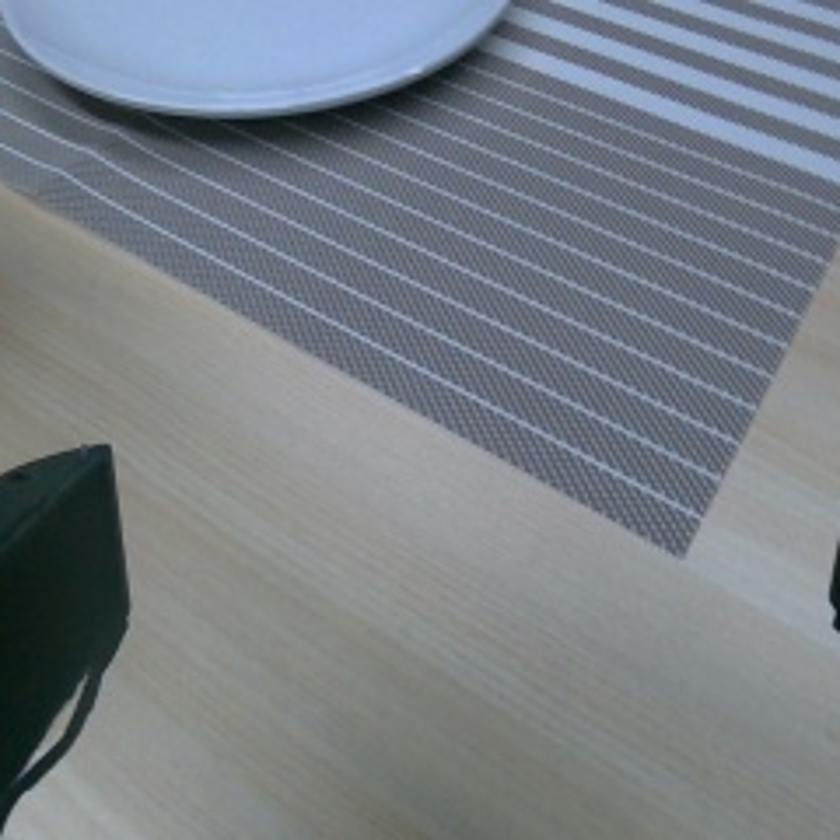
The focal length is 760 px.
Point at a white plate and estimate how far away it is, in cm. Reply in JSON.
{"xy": [180, 57], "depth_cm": 28.0}
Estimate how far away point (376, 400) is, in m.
0.206
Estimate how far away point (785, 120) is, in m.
0.268
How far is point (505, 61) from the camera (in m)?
0.286
